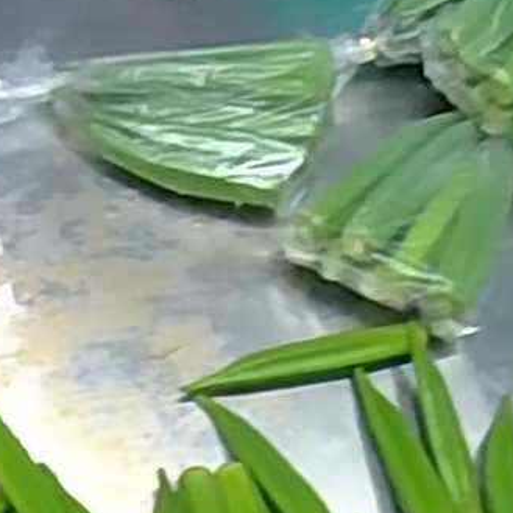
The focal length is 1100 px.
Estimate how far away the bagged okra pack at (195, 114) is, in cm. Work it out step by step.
Edges: (53, 108), (339, 83)
Real span ≈ 17.2 cm
Span in pixels = √((339 − 53)² + (108 − 83)²) = 287 px
Distance from the camera = focal length × real span / span in pixels = 1100 × 17.2 / 287 = 65.9 cm
